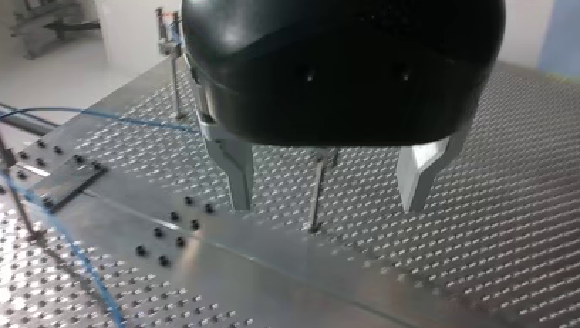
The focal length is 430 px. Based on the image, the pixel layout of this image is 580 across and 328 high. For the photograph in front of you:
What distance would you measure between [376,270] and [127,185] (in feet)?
1.10

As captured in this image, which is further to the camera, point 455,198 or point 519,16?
point 519,16

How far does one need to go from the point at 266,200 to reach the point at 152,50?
160.6 centimetres

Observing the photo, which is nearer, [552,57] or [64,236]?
[64,236]

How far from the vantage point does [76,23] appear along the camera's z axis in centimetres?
229.2

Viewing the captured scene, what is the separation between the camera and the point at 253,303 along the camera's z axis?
0.45 metres

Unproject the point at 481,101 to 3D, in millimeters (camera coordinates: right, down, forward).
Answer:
(355, -116, 804)

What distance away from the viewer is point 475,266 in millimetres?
506

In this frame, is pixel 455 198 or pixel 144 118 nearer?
pixel 455 198

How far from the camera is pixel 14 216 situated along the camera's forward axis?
0.51 metres

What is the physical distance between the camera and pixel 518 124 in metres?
0.75

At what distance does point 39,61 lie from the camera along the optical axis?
2141mm

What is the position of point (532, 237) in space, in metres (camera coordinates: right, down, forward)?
(0.310, 0.095, 0.548)

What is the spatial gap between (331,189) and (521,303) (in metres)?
0.26

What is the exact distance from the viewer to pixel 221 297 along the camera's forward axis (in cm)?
45.2

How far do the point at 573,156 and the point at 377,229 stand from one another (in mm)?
385

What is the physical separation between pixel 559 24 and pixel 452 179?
2.626 ft

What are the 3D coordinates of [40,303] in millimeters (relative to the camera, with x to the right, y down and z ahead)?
(-246, 138, 426)

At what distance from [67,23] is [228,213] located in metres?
2.18

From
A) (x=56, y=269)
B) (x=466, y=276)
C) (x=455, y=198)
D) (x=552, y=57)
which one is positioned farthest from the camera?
(x=552, y=57)

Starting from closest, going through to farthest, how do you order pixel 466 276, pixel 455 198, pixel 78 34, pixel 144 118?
pixel 466 276, pixel 455 198, pixel 144 118, pixel 78 34

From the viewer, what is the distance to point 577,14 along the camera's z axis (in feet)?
3.65

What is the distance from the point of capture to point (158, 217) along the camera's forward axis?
53.0 centimetres
